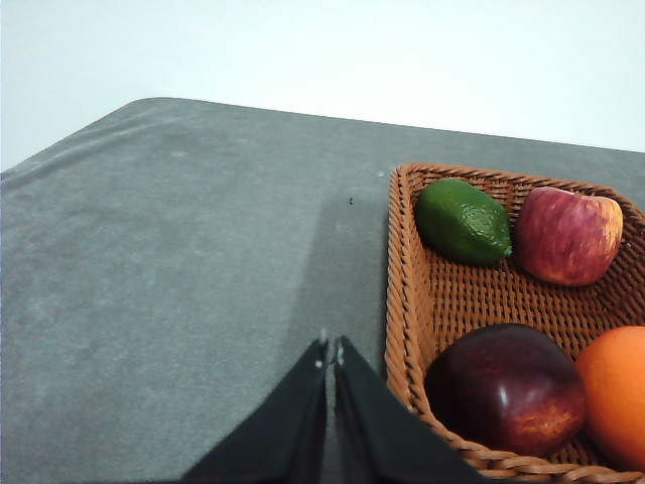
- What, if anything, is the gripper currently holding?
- Nothing; the gripper is empty.
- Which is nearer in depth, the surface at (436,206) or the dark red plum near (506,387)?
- The dark red plum near (506,387).
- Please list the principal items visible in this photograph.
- Wicker basket, four fruits, grey surface, dark gripper.
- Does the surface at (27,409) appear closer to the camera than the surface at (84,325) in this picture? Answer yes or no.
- Yes.
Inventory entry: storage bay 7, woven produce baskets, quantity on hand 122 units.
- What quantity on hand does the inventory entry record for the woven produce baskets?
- The entry records a quantity of 122 units.
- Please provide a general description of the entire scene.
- A brown wicker basket stands on the right side of a grey surface, with a pale background behind it. The basket contains a green fruit resembling an avocado, a red and yellow fruit, a dark reddish-purple fruit and an orange one. The dark tips of a gripper are visible at the bottom of the image.
